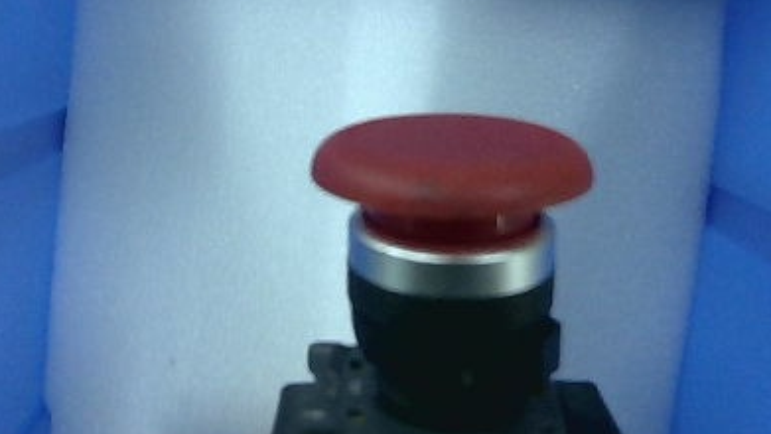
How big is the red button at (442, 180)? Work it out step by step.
Real size ≈ 4.3 cm
Edges: (316, 180), (592, 180)
Apparent size = 592 - 316 = 276 px
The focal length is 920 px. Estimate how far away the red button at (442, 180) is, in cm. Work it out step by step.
Distance from the camera = focal length × real size / apparent size = 920 × 4.3 / 276 = 14.3 cm
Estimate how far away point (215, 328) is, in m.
0.252
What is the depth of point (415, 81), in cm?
24.6
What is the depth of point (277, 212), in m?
0.249
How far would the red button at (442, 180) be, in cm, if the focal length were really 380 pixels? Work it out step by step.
Distance from the camera = focal length × real size / apparent size = 380 × 4.3 / 276 = 5.9 cm
